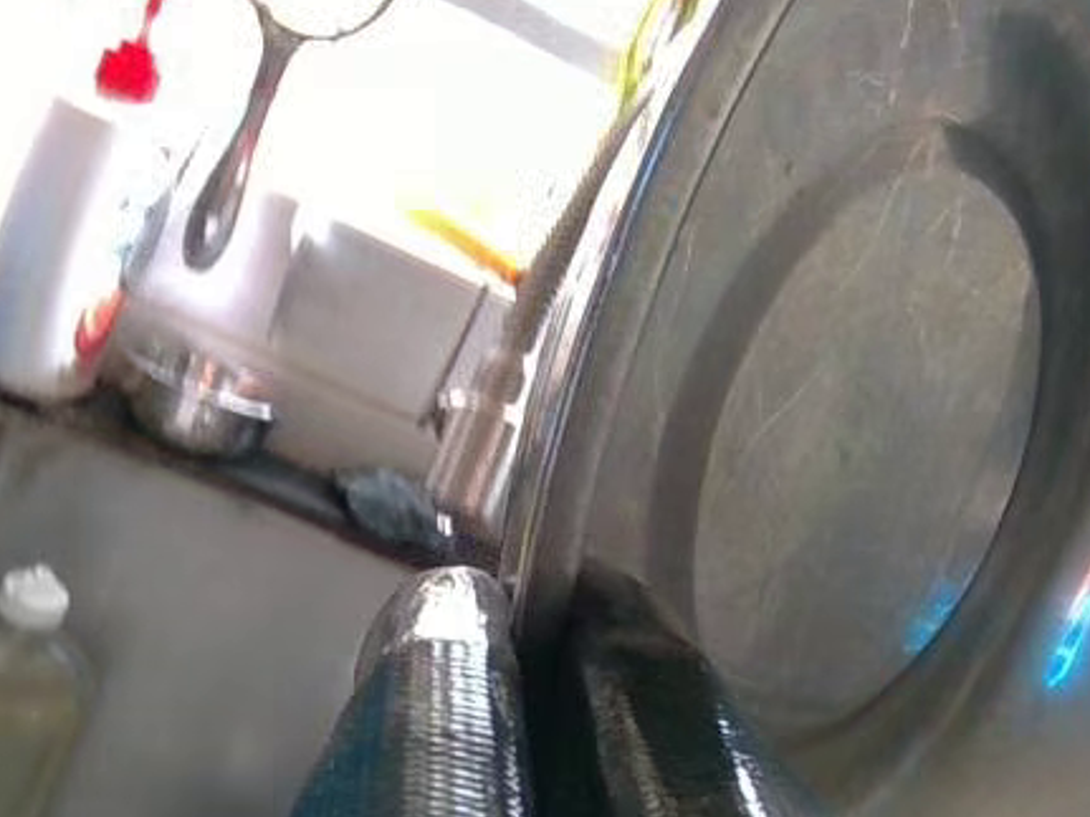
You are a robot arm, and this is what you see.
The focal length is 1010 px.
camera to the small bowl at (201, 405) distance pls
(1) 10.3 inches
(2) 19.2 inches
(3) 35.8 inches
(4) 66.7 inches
2
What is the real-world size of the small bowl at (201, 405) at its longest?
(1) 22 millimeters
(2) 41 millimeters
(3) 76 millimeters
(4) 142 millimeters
3
